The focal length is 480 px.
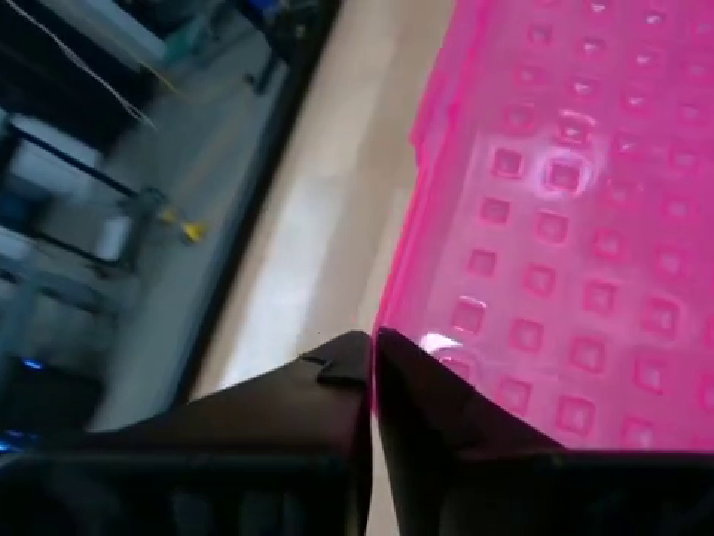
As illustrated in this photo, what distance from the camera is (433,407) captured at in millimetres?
74

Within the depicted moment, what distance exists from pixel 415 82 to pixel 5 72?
14.233 feet

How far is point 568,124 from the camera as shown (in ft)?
0.447

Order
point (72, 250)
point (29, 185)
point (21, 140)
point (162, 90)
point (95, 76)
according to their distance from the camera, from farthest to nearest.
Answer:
point (162, 90) > point (95, 76) > point (29, 185) > point (72, 250) > point (21, 140)

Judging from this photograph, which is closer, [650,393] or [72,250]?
[650,393]

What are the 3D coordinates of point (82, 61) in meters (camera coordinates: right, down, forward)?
(-2.256, -1.694, 3.793)

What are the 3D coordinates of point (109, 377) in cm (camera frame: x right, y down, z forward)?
(-135.4, 59.8, 252.4)

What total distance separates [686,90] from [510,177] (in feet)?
0.180

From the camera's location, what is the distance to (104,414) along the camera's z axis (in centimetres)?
238.4

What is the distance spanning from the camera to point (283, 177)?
407 millimetres

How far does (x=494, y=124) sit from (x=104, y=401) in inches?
109.95

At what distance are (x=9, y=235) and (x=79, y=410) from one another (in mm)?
1223

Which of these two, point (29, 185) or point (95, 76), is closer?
point (29, 185)

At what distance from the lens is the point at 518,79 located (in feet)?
0.460

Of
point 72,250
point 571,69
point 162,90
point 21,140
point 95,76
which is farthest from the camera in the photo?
point 162,90

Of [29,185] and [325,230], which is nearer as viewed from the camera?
[325,230]

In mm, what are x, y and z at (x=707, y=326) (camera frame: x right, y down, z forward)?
(85, 14, 122)

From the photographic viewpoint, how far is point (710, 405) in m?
0.118

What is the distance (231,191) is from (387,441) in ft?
8.432

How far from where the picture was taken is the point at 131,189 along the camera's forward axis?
11.209ft

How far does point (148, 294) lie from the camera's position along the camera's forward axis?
263.8 centimetres

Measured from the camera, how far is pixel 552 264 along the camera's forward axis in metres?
0.127

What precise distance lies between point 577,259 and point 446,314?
0.037 meters
